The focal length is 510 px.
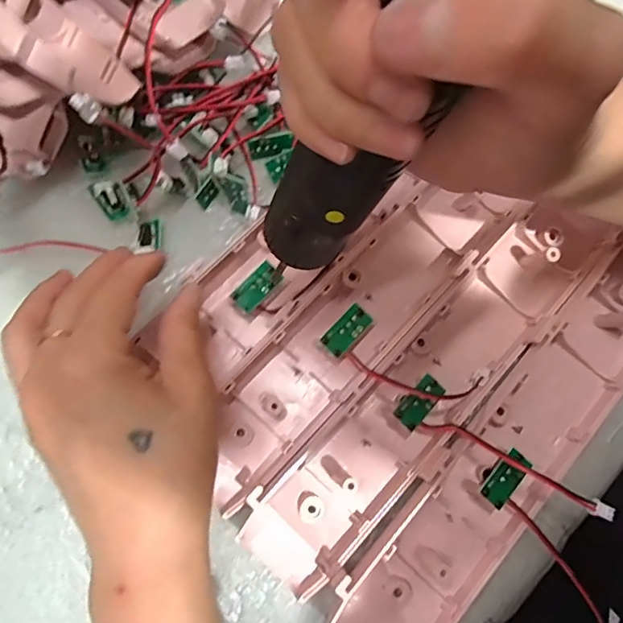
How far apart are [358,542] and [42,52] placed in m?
0.26

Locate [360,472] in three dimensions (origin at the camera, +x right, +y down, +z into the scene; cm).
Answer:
(2.6, 8.7, 27.7)

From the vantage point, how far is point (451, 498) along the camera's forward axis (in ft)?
0.90

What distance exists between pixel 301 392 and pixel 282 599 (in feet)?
0.34

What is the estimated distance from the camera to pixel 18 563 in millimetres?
264

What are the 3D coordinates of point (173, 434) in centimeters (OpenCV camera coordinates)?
(-5.2, 4.6, 19.3)

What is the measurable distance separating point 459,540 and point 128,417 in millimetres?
181

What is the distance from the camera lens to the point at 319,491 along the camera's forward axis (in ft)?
0.89

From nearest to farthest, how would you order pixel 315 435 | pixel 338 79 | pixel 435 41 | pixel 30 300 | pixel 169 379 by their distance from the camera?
pixel 435 41 < pixel 338 79 < pixel 169 379 < pixel 30 300 < pixel 315 435

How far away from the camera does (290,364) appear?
0.944 ft

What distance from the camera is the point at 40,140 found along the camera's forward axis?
289 mm

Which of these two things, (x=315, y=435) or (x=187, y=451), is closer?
(x=187, y=451)

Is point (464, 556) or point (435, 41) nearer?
point (435, 41)

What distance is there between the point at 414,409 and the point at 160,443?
5.29 inches

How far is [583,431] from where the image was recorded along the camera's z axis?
273 mm

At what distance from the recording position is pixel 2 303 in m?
0.30

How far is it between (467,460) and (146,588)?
6.92 inches

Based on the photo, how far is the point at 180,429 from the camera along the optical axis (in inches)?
7.68

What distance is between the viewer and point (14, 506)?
0.27 metres

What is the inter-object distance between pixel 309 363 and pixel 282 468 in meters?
0.06

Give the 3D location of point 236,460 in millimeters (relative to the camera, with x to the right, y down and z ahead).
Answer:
(-40, 79, 274)

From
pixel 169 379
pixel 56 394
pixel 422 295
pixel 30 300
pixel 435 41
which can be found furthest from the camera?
pixel 422 295

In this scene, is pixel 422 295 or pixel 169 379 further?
pixel 422 295
